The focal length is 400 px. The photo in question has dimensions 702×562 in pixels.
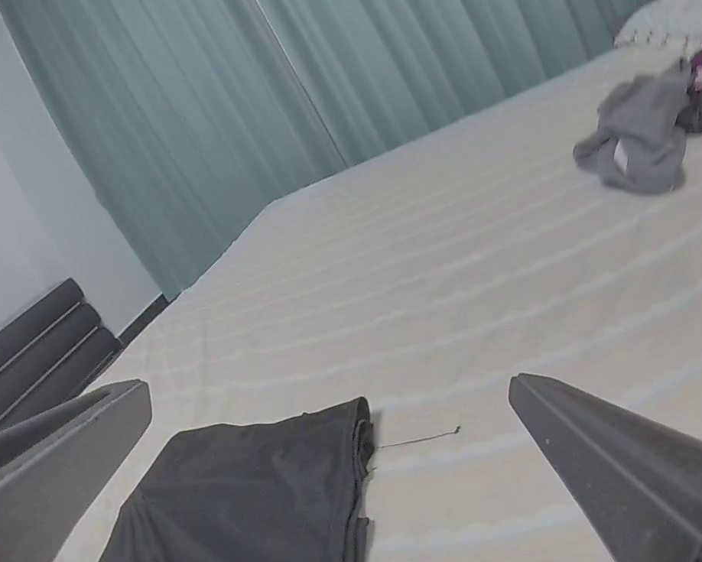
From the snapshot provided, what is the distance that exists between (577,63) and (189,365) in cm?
176.7

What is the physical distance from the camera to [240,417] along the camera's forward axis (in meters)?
0.524

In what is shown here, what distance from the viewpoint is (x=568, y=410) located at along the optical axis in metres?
0.080

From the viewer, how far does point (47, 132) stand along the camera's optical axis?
194.9 centimetres

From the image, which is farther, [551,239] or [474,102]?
[474,102]

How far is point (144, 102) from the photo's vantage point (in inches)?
71.39

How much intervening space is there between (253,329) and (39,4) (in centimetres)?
254.0

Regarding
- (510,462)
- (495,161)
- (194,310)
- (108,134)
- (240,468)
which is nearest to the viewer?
(510,462)

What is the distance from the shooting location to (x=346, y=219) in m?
1.011

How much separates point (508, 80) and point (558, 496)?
1.642m

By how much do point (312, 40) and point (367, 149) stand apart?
1.837ft

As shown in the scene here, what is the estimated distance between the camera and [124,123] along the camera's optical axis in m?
1.904

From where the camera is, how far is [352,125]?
1.707 m

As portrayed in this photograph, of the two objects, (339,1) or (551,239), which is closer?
(551,239)

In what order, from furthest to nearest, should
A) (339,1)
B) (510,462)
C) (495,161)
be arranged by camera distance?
(339,1) → (495,161) → (510,462)

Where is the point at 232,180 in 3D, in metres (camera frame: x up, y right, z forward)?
(0.515, -0.619, 1.973)

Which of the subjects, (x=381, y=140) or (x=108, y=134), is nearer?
(x=381, y=140)

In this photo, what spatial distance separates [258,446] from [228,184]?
178.8cm

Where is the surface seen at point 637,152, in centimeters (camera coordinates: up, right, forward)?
(15.5, 39.7, 46.1)

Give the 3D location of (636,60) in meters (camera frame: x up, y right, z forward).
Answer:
(0.589, 0.854, 0.898)

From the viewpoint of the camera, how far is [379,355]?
1.673 ft

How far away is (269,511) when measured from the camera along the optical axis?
0.359 meters

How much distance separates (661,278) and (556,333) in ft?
0.418
